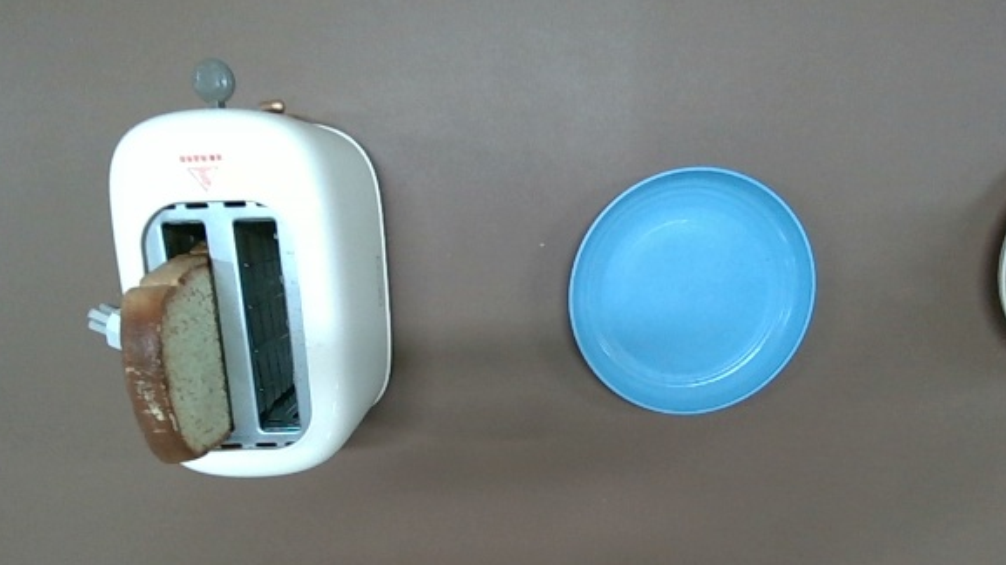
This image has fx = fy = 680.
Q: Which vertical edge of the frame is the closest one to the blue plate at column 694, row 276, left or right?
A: Right
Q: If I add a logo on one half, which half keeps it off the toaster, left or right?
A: Right
